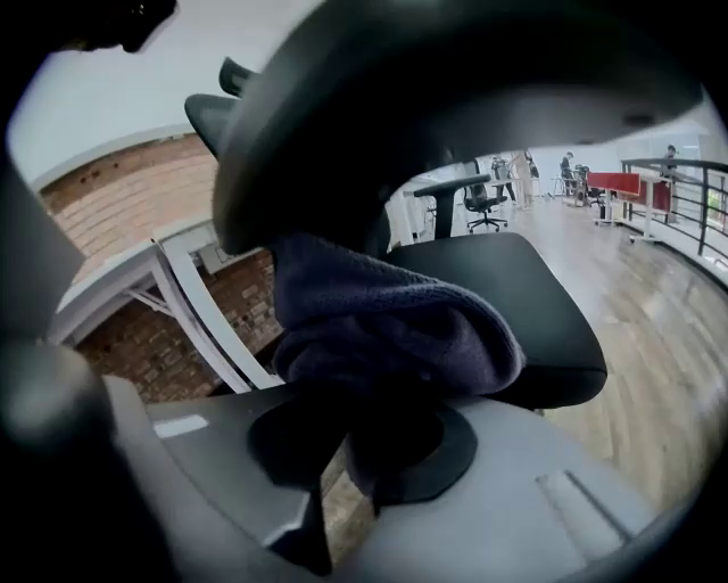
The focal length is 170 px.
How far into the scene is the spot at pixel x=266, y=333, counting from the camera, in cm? 97.5 cm
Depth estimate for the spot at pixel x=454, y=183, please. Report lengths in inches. 17.3 in
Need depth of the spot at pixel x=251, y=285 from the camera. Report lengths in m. 0.904 m
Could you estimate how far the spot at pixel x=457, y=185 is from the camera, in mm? 436 mm
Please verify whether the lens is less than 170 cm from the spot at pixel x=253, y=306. yes
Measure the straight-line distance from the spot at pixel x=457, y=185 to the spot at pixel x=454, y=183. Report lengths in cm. 1.1 cm
